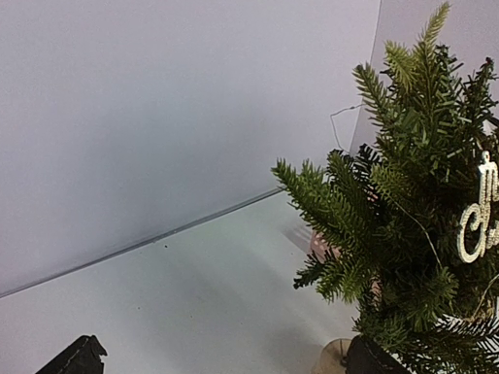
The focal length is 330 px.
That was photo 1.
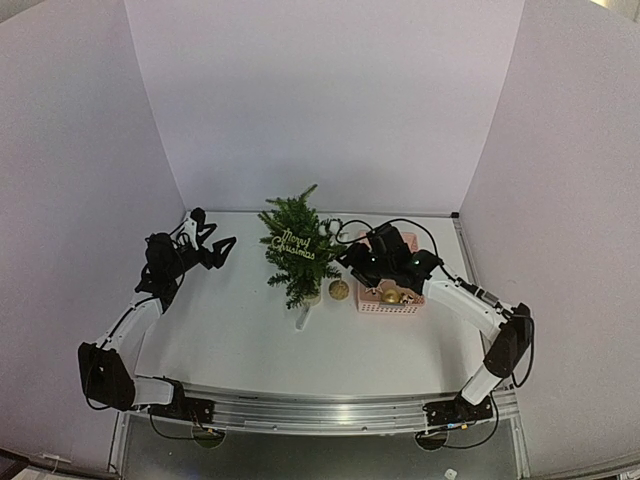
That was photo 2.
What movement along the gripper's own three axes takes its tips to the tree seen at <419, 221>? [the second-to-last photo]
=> Right: 10.7 cm / up: 0.0 cm / forward: 7.8 cm
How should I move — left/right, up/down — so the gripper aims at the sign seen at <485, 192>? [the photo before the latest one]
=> Right: 14.7 cm / up: 2.1 cm
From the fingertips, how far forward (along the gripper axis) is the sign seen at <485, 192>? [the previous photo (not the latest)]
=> 7.2 cm
